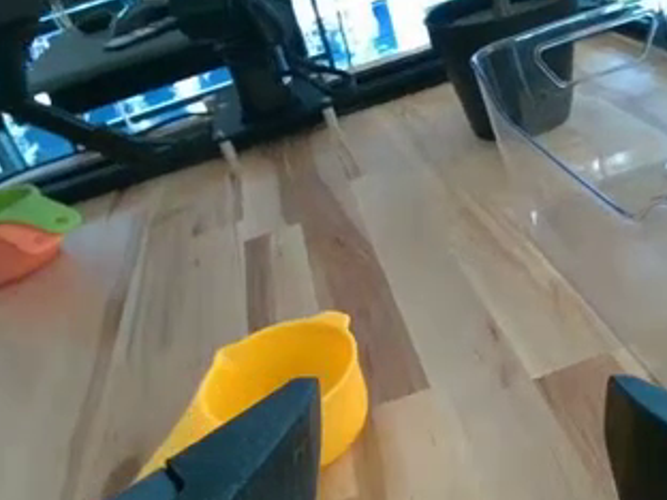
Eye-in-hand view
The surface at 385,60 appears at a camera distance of 0.785 m.
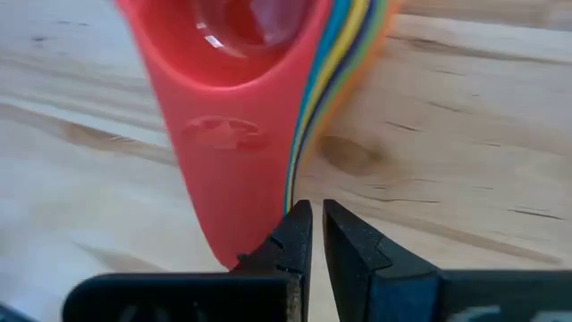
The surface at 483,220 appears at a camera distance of 0.133 m.
